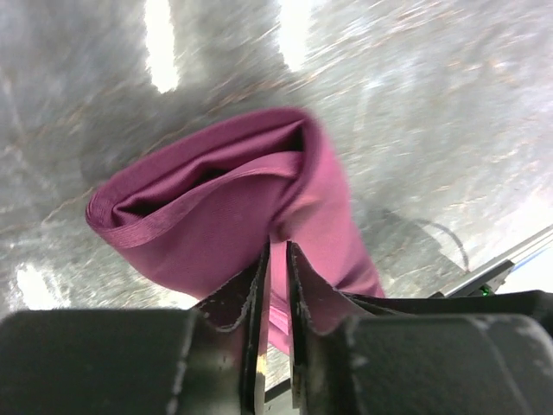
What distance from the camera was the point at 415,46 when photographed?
150 mm

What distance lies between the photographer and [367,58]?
0.457 ft

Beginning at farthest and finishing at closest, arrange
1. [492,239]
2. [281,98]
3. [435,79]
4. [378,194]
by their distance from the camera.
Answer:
1. [492,239]
2. [378,194]
3. [435,79]
4. [281,98]

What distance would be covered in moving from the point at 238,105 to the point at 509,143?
0.24m

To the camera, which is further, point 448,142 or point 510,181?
point 510,181

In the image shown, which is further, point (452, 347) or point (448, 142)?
point (448, 142)

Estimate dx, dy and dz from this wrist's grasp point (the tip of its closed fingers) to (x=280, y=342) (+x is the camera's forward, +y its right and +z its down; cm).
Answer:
(7.1, 0.1, 6.9)

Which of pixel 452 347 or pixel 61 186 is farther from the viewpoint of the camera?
pixel 61 186

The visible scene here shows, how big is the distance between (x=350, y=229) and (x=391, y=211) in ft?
0.16

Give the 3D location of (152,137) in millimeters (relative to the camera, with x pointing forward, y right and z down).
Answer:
(109, -42, -23)

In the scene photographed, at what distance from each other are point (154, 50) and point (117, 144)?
1.20 inches

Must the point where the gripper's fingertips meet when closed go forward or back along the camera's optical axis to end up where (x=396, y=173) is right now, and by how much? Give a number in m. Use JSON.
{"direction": "forward", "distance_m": 0.051}

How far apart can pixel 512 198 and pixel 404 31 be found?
0.29 metres

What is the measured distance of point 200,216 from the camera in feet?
0.40

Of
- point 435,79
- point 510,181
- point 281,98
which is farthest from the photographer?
point 510,181

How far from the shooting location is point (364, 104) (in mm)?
153

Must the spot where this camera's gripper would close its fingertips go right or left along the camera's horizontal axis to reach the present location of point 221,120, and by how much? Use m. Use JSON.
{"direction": "left", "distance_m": 0.019}

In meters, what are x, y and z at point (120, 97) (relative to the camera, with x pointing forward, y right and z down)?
(0.098, -0.047, -0.032)

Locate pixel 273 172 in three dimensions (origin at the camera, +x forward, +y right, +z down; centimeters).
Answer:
(12.5, -0.3, -1.3)

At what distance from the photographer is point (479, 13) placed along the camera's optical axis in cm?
16.2

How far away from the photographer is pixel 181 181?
0.12 metres

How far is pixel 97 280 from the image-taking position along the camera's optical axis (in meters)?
0.13

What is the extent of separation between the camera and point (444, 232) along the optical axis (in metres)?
0.30

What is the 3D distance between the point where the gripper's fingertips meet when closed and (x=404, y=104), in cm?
9.7

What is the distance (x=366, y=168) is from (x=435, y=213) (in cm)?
11.3

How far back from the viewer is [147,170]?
11.0 cm

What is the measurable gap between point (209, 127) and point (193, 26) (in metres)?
0.03
